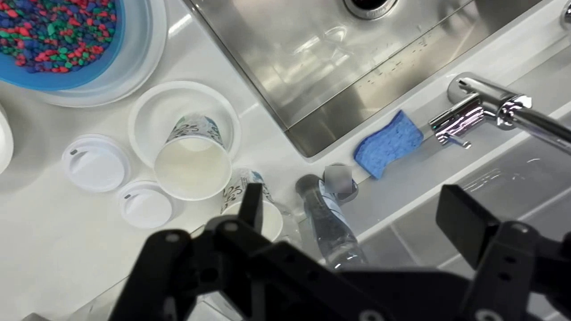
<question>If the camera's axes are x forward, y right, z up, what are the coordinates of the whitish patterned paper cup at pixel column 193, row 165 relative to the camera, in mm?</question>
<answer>[438, -127, -5]</answer>
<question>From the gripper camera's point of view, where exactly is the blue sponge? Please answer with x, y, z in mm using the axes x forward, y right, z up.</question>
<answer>[542, 181, 36]</answer>
